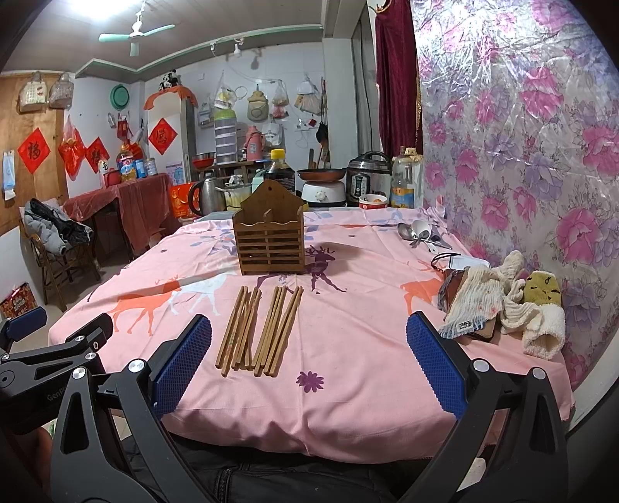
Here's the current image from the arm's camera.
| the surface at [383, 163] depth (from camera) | 112.1 cm |
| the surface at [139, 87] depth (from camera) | 208.7 cm |
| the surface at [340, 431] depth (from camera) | 19.0 cm |
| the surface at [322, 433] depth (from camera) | 19.0 cm |
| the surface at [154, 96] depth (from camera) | 195.8 cm |
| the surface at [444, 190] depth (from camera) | 73.3 cm |
